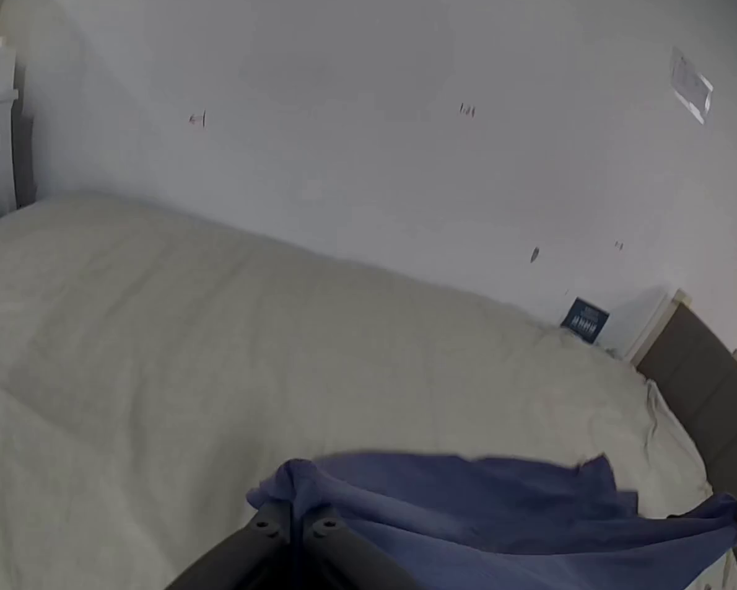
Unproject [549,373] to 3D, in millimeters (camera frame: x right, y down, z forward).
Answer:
(423, 162, 738)

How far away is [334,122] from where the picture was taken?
0.813 meters

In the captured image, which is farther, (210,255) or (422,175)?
(422,175)

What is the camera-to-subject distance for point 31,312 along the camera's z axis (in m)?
0.357

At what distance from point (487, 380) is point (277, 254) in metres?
0.530

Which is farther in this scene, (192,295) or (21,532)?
(192,295)

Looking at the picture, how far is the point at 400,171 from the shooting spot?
0.875 m

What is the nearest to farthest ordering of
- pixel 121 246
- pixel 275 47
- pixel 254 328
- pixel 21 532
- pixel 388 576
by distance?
pixel 388 576 → pixel 21 532 → pixel 254 328 → pixel 121 246 → pixel 275 47

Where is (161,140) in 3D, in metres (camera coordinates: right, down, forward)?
(-0.536, -0.451, 0.799)

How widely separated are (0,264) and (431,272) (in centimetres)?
104.2

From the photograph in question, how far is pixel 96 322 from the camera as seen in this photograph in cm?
40.1

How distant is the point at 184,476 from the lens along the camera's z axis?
0.915ft

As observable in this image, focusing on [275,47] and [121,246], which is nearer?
[121,246]

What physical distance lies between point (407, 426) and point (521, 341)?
50.0 centimetres

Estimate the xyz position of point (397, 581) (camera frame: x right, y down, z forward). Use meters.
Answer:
(0.010, 0.060, 0.059)

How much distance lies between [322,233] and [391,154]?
28.0 centimetres

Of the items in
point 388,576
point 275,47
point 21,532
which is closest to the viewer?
point 388,576

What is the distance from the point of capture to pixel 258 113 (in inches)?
31.16

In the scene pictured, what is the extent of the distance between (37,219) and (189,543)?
0.848 m

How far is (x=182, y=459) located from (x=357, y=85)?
84.8 cm

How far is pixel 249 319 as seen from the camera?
0.541 m

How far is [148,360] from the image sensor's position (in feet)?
1.268

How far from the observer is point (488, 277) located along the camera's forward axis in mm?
1011
